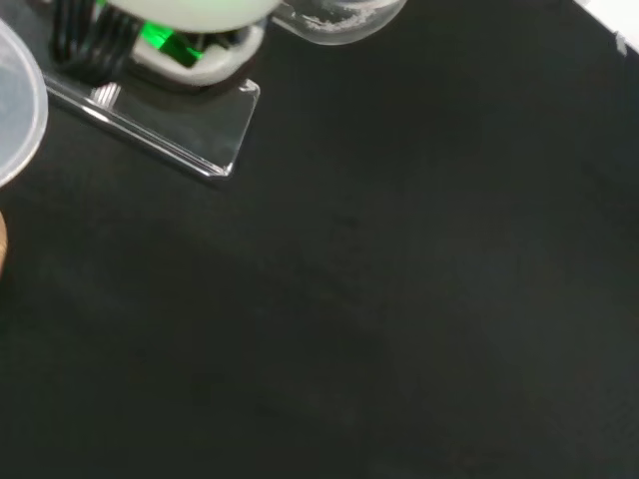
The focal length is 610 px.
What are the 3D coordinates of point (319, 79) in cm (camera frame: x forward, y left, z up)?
(54.1, 0.3, 14.3)

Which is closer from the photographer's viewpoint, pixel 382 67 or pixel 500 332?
pixel 500 332

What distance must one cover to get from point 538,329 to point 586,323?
7.4cm

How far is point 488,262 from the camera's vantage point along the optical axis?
55.7cm

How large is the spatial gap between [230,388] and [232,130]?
0.196 metres

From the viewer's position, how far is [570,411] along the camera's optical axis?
52.9 centimetres

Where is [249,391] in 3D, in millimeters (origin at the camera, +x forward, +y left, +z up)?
(383, 46, -95)

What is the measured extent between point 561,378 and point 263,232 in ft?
0.990

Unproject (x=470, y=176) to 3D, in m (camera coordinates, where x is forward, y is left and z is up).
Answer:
(0.599, -0.145, 0.063)

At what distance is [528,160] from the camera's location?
0.666 meters

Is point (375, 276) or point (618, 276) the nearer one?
point (375, 276)

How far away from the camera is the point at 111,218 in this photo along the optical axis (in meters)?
0.383

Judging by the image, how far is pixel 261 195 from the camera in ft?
1.485

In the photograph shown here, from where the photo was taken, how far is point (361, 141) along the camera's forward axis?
21.10 inches

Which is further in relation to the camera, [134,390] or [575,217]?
[575,217]

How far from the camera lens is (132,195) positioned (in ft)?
1.301

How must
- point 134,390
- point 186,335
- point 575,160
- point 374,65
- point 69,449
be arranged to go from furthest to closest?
point 575,160 → point 374,65 → point 186,335 → point 134,390 → point 69,449

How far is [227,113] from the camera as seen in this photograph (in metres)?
0.467

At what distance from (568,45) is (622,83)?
111mm

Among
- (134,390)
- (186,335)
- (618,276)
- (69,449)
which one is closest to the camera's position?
(69,449)

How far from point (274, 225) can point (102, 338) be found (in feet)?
0.488

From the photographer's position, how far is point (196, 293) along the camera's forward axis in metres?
0.392

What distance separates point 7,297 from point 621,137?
754mm
